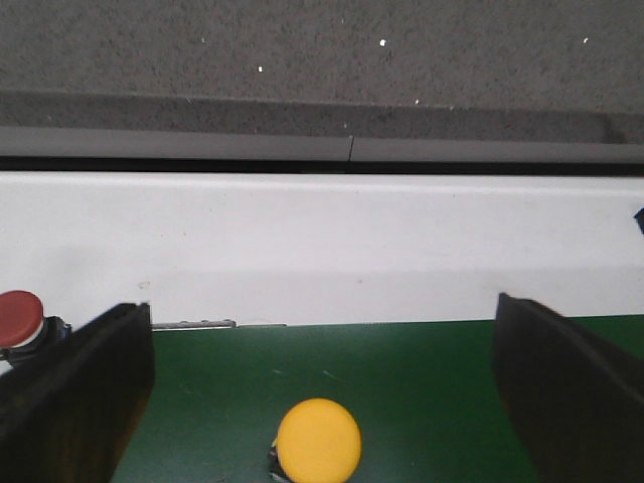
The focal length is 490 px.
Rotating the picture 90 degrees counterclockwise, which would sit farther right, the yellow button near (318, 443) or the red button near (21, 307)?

the yellow button

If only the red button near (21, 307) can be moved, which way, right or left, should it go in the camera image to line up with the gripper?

right

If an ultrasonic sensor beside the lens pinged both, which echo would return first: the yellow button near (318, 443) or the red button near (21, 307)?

the yellow button

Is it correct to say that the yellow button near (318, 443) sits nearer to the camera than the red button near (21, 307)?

yes

